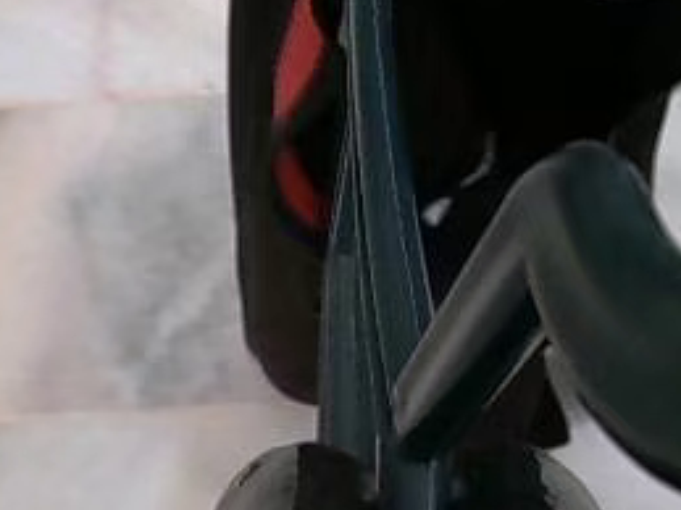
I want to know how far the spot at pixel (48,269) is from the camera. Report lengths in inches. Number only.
32
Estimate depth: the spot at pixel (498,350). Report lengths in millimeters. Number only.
72
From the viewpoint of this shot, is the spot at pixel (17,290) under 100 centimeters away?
yes
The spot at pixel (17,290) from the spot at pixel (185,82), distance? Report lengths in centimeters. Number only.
21
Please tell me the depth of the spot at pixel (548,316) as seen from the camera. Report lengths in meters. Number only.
0.06
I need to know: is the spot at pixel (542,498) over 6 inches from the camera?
no
